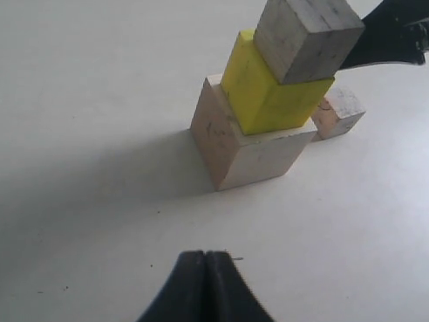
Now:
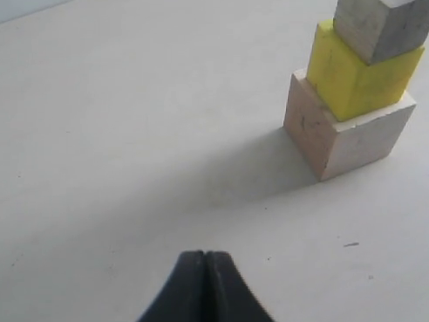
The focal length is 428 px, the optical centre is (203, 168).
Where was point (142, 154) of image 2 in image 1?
[30, 132]
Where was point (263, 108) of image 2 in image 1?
[173, 107]
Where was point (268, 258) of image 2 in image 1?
[152, 264]
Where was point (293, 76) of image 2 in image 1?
[206, 80]
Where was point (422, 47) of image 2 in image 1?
[332, 78]
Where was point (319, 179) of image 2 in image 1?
[217, 188]
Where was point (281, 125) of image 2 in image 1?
[187, 127]
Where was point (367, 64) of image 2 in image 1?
[279, 83]
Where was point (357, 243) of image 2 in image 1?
[242, 258]
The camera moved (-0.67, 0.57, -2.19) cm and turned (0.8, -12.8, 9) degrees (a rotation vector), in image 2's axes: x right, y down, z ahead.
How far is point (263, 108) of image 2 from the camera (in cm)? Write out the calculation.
Match in image 1: (173, 107)
Lens distortion: small
Corrected for the turn = (173, 107) rotated by (-0.8, 12.8, -9) degrees = (260, 111)
Disparity in x = 260 − 263 = -3 px, too small to triangulate
Depth ≈ 48.6 cm
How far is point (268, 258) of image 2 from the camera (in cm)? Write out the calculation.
Match in image 1: (152, 264)
Lens distortion: small
Corrected for the turn = (152, 264) rotated by (-0.8, 12.8, -9) degrees = (264, 270)
Disparity in y = 270 − 258 = 12 px
Pixels from centre = 270 − 168 = 102 px
Depth = (focal length × move down − pixels from centre × move ahead) ÷ disparity = (428 × 0.57 − 102 × (-2.19)) ÷ 12 = (243.96 − (-223.38)) ÷ 12 = 467.34 ÷ 12 = 38.9 cm
